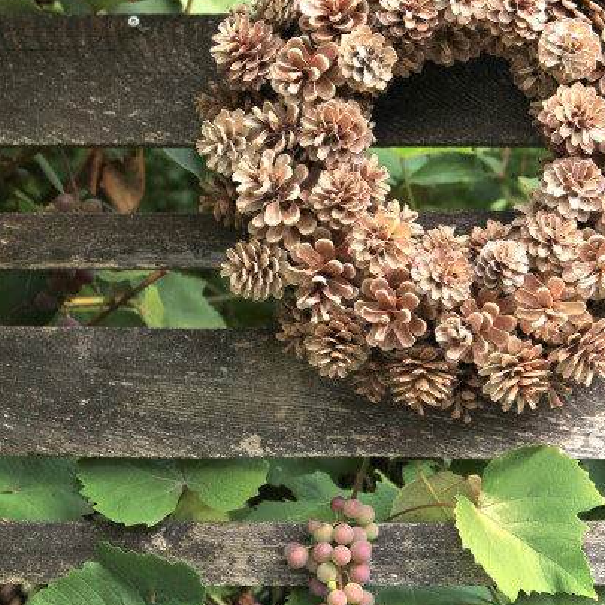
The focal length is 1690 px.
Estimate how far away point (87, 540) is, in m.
1.200
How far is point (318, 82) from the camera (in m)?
1.113
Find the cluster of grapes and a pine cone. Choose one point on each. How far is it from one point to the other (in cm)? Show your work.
Cluster of grapes: at (341, 580), depth ≈ 116.3 cm
Pine cone: at (390, 311), depth ≈ 111.3 cm
Gap across the image ≈ 18.6 cm
Depth gap = 116.3 - 111.3 = 5.0 cm
Straight-line distance = √(gap across the image² + depth gap²) = √(18.6² + 5.0²) = 19.3 cm
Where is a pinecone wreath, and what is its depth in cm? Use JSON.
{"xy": [578, 105], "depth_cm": 111.2}
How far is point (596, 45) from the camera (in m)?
1.111
